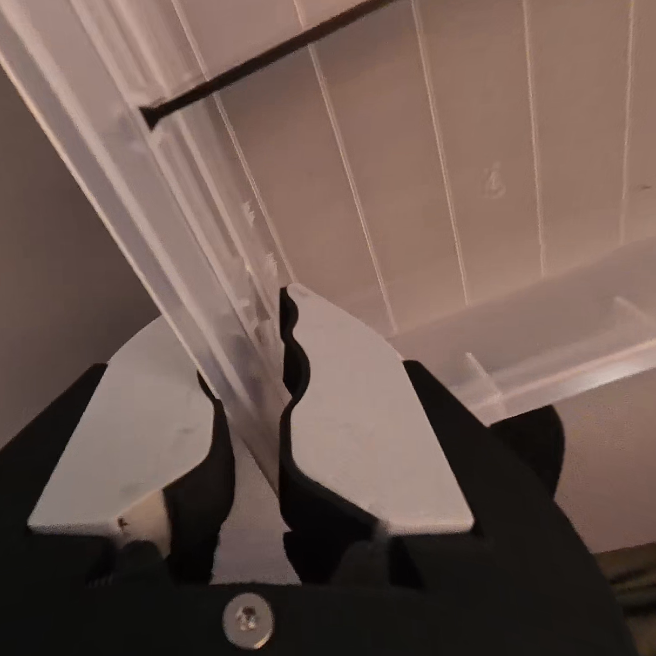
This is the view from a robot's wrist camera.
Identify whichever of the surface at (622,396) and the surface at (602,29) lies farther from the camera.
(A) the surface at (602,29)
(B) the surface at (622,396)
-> (B)
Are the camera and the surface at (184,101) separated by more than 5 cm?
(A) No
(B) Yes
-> (B)
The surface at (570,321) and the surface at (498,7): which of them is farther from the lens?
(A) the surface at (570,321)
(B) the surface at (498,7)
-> (A)
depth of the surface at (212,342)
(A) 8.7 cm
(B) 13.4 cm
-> (A)
